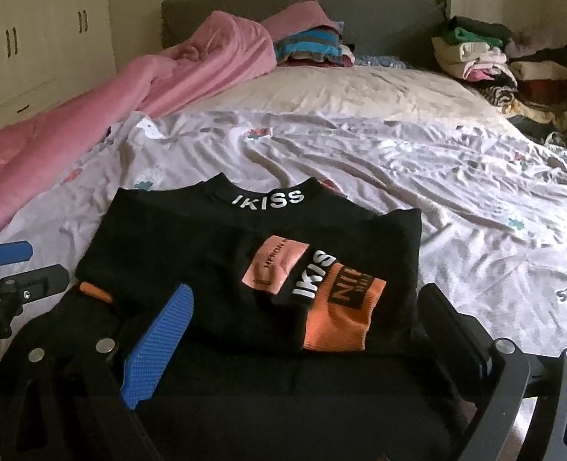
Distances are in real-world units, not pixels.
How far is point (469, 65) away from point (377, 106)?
0.906 m

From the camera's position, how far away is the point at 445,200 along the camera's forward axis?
35.3 cm

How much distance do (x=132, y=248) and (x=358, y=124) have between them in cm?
50.4

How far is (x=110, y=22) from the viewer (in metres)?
1.769

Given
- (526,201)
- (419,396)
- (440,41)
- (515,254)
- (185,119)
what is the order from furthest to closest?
(440,41) > (185,119) > (526,201) > (515,254) > (419,396)

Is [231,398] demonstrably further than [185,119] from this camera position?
No

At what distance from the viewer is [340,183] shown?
40.5cm

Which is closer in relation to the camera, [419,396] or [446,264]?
[419,396]

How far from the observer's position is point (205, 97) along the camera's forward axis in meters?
0.924

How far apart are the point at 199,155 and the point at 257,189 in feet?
0.540

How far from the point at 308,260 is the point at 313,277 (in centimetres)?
2.0

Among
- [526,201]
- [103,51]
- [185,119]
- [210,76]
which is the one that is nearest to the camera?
[526,201]

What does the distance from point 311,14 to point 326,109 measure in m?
1.110

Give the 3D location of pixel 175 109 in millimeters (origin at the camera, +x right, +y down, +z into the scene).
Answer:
(-363, -389, 827)

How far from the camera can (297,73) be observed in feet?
4.010

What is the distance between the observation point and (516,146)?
18.95 inches

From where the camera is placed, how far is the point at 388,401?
16.8cm

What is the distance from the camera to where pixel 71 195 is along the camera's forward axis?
436 mm

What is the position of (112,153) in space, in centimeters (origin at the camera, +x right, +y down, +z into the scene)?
(-41.2, -17.2, 57.0)

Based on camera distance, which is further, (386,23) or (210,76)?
(386,23)

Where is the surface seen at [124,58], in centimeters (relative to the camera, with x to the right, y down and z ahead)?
(-156.0, -157.0, 200.9)

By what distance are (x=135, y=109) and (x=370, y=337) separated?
85.9cm

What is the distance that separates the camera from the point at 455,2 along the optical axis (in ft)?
4.237
